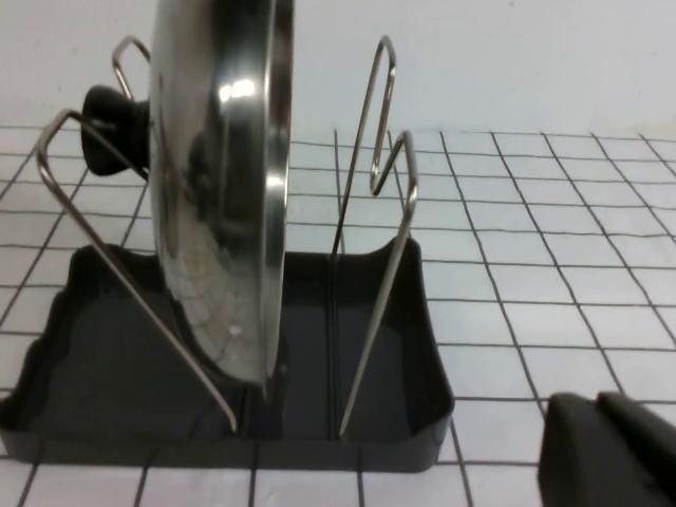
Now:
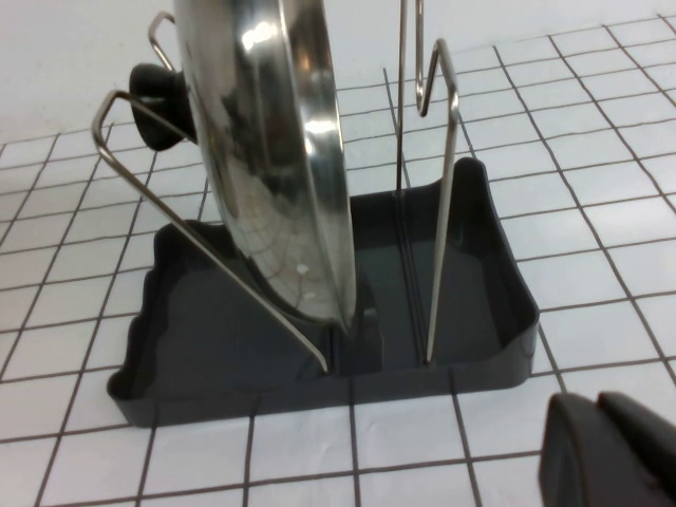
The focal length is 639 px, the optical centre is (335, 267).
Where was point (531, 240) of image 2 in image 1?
[451, 326]
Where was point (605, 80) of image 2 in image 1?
[537, 186]
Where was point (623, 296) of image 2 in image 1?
[531, 396]
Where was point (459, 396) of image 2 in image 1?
[365, 475]
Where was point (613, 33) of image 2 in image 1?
[550, 142]
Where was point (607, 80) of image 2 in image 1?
[539, 186]
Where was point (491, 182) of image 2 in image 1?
[423, 262]
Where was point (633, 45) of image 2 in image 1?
[566, 158]
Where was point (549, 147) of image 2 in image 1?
[479, 239]
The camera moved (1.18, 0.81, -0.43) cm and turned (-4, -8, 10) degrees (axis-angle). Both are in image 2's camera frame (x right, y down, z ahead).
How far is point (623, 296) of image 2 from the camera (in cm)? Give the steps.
In image 1: (531, 396)
Lens distortion: small
Corrected for the turn = (531, 396) rotated by (4, 8, -10) degrees = (648, 311)
Disparity in x = 648 − 623 = 25 px
Pixels from centre = 648 − 335 = 313 px
Depth = (focal length × move right − pixels from centre × move ahead) ÷ disparity = (639 × 1.18 − 313 × (-0.43)) ÷ 25 = (754.02 − (-134.59)) ÷ 25 = 888.61 ÷ 25 = 35.5 cm
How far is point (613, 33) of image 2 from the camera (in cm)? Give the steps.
In image 1: (550, 142)
Lens distortion: small
Corrected for the turn = (550, 142) rotated by (4, 8, -10) degrees = (628, 40)
Disparity in x = 628 − 613 = 15 px
Pixels from centre = 628 − 335 = 293 px
Depth = (focal length × move right − pixels from centre × move ahead) ÷ disparity = (639 × 1.18 − 293 × (-0.43)) ÷ 15 = (754.02 − (-125.99)) ÷ 15 = 880.01 ÷ 15 = 58.7 cm
